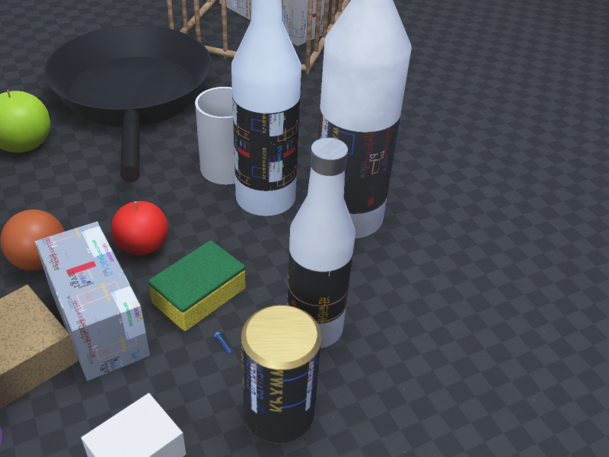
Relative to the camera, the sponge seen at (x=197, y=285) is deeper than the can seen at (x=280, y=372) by 6.5 inches.
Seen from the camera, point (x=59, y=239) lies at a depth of 27.2 inches.
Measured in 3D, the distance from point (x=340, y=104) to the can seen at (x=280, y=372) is 11.6 inches.
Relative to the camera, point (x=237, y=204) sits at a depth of 33.8 inches.
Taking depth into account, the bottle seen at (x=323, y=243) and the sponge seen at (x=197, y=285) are 6.8 inches apart.
